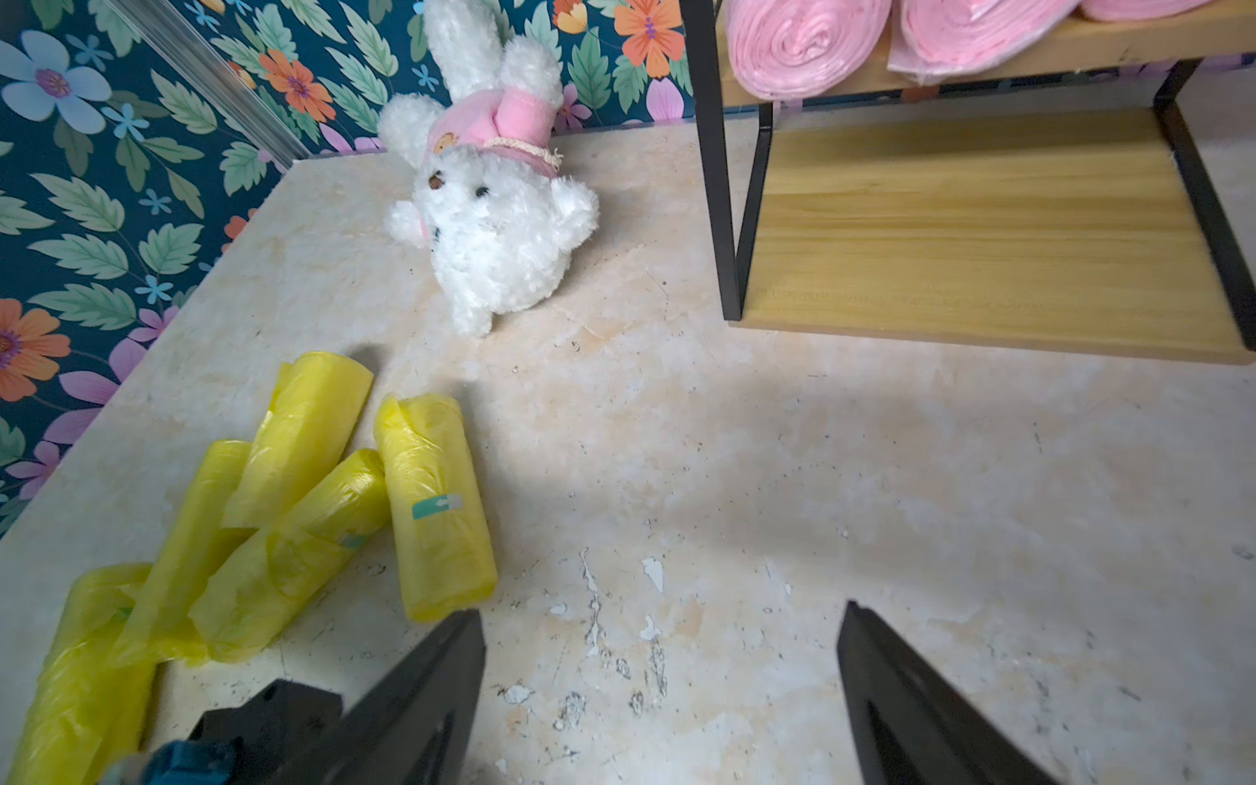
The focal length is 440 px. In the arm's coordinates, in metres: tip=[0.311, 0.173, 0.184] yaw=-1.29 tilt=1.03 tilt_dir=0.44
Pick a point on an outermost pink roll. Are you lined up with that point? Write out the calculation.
Outermost pink roll: at (800, 44)
Going straight down, the gripper lands at: (741, 657)
Gap right in the picture ≈ 0.051 m
Gap up in the picture ≈ 0.155 m
Picture right, in the arm's axes = (cos(yaw), sin(yaw)) = (cos(-1.29), sin(-1.29)) = (0.277, -0.961)
Picture up, in the arm's axes = (-sin(yaw), cos(yaw)) = (0.961, 0.277)
Move = gap right × picture right + gap up × picture up = 0.051 × (0.277, -0.961) + 0.155 × (0.961, 0.277) = (0.163, -0.006) m
Target = tip + move = (0.311, 0.173) + (0.163, -0.006) = (0.474, 0.167) m
Length of the move = √(0.163² + (-0.006)²) = 0.163 m
Lined up (within 0.02 m)? 0.163 ≥ 0.02, so no
